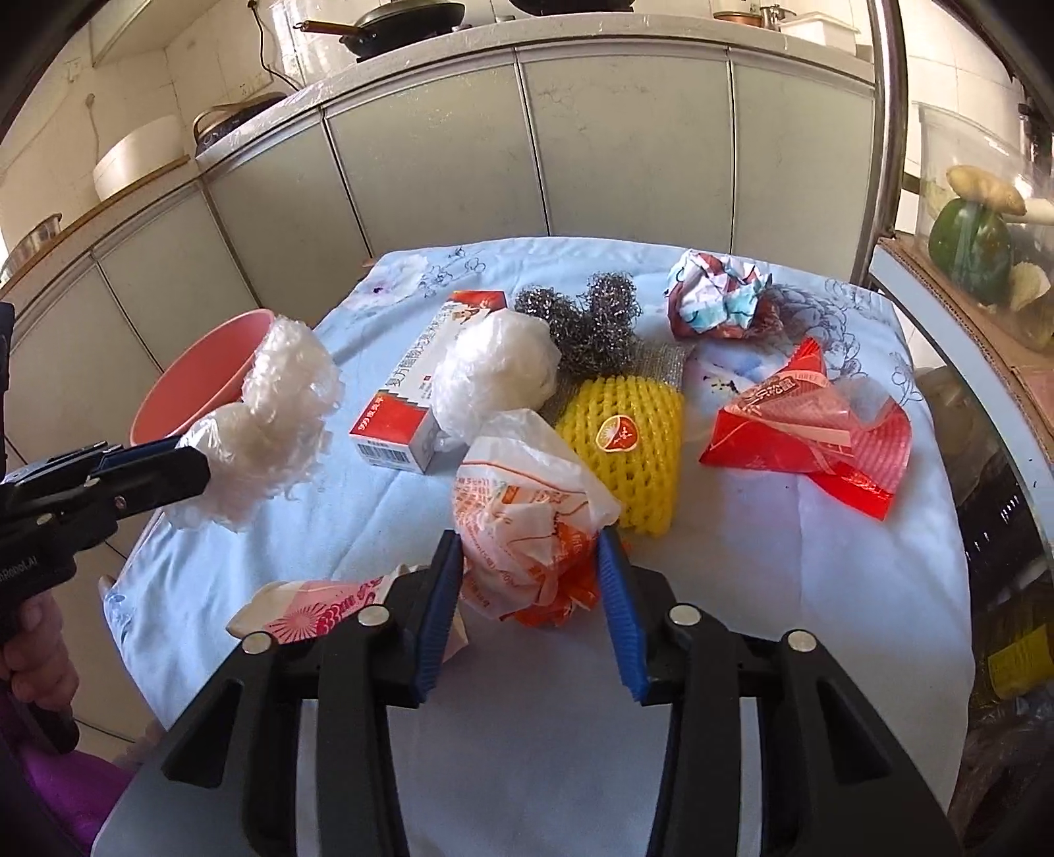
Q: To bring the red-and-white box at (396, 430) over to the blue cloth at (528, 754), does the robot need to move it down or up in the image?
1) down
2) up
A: 1
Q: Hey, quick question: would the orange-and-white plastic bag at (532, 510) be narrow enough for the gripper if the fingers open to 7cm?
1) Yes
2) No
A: 1
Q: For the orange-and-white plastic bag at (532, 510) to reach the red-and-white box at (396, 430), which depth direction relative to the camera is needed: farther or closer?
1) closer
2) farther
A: 2
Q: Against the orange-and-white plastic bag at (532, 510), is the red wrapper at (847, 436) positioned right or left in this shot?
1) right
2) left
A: 1
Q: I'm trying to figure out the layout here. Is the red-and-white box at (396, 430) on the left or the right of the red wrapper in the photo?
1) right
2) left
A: 2
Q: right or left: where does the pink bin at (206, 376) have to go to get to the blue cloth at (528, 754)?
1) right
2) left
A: 1
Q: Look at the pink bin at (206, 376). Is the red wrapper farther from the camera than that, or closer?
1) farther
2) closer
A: 2
